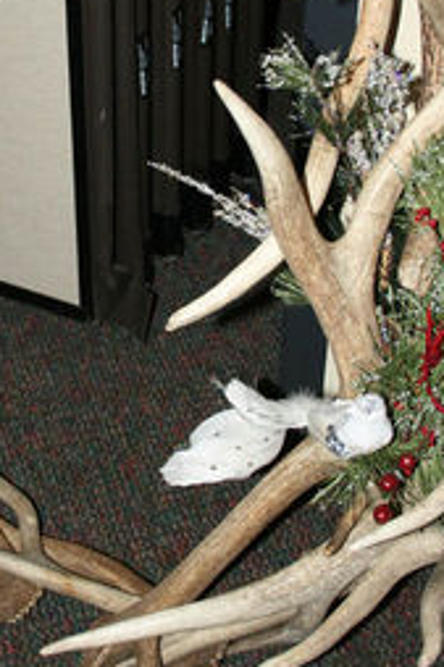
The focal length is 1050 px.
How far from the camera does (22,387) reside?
2.35 metres

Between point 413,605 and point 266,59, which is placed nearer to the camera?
point 266,59

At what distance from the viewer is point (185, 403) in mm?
2330

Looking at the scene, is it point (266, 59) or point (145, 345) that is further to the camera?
point (145, 345)

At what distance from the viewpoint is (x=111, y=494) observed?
2.11 metres

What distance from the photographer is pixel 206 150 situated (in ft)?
8.93

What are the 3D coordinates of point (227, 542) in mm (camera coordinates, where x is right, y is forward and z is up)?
(3, 1353, -255)

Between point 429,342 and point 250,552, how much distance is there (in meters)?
0.95

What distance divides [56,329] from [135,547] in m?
0.69

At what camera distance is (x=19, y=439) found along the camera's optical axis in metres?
2.22

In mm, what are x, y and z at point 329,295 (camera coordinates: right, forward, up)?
(118, 1192, 44)

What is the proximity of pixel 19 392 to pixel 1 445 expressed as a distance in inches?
6.6

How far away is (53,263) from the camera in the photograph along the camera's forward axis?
249cm

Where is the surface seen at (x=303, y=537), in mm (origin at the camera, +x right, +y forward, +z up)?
(146, 2059, -374)

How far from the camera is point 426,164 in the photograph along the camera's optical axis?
113 cm

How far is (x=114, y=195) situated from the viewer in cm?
239

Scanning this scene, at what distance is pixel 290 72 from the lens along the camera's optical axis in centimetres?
120

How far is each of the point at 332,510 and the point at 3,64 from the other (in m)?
1.15

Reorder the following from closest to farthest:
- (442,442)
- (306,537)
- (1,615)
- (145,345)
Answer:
(442,442) → (1,615) → (306,537) → (145,345)

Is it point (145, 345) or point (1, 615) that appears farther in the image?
point (145, 345)

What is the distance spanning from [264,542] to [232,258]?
957 mm

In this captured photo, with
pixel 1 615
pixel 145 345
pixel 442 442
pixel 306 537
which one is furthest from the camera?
pixel 145 345

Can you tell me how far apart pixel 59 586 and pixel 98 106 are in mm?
1131
